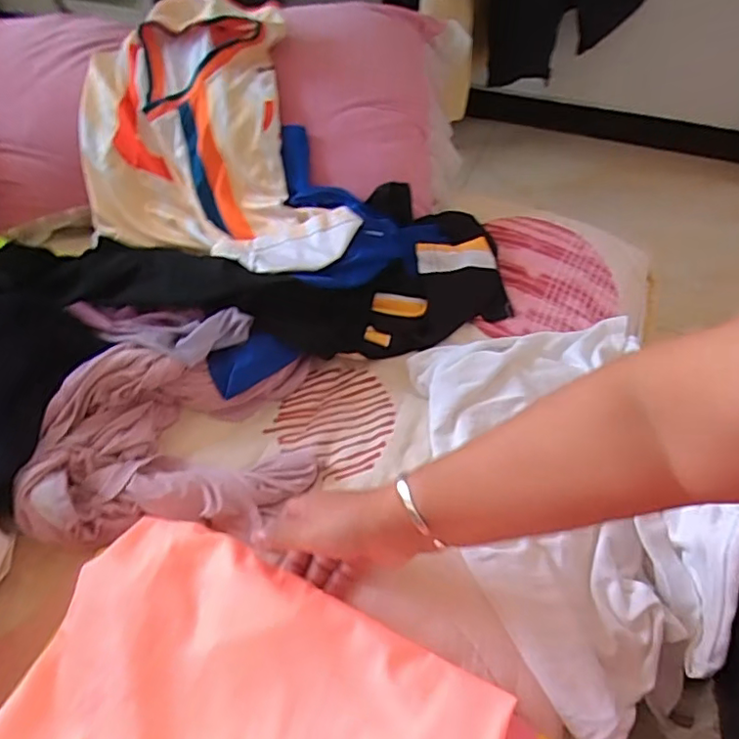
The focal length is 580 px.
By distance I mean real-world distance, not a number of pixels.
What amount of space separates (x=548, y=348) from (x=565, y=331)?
0.185ft

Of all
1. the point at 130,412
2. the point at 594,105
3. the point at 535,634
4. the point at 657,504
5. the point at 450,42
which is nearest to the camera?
the point at 657,504

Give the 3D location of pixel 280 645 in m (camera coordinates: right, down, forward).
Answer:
(-0.065, 0.202, 0.426)

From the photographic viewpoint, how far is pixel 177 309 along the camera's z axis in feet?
2.004

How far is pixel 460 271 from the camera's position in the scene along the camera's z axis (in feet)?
2.284

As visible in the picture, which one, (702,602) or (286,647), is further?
(702,602)

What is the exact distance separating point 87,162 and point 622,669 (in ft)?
2.700

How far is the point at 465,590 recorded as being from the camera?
0.477 meters

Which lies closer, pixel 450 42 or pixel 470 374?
pixel 470 374

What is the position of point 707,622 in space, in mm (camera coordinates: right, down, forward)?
(277, 207, 474)

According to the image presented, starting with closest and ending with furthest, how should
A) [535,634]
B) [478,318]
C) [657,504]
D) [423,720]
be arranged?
[657,504] < [423,720] < [535,634] < [478,318]

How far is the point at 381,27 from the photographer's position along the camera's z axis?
0.871 m

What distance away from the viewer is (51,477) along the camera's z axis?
1.650 ft

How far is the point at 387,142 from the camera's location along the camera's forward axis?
2.422 feet

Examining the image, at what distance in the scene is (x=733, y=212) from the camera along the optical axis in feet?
5.148

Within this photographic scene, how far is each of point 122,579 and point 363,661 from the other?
0.192m

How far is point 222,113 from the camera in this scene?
2.311 feet

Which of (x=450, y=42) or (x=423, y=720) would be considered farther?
(x=450, y=42)

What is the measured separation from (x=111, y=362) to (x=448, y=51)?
2.669 ft

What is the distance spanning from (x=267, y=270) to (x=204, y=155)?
0.678 ft

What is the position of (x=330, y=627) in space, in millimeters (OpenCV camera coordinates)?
(-29, 194, 437)

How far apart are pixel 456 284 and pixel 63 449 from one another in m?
0.455

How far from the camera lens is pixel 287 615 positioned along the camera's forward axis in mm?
439
